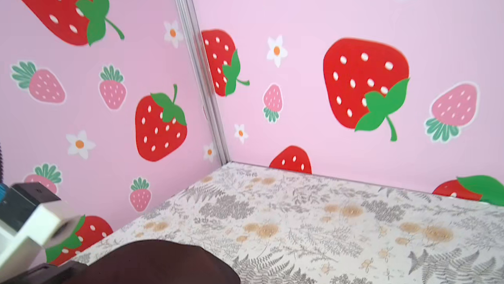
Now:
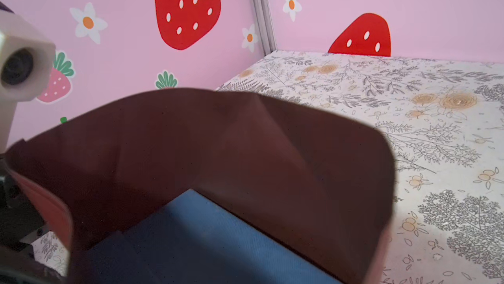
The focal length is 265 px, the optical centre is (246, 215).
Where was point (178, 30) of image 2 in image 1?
[153, 148]
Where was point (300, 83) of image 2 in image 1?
[248, 191]
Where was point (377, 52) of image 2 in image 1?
[302, 170]
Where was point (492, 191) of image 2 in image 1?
[369, 274]
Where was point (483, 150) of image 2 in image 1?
[365, 246]
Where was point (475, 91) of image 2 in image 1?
[361, 204]
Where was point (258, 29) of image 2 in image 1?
[216, 146]
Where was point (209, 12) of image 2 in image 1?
[178, 135]
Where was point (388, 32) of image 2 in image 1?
[308, 158]
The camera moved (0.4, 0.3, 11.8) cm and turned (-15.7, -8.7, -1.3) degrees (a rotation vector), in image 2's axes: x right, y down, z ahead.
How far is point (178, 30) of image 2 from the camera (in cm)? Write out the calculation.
Same point in image 1: (153, 148)
Lens distortion: small, but non-square pixels can throw off triangulation
Estimated depth ≈ 62.0 cm
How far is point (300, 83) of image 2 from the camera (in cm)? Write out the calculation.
Same point in image 1: (248, 191)
Lens distortion: small, but non-square pixels can throw off triangulation
Estimated depth ≈ 54.2 cm
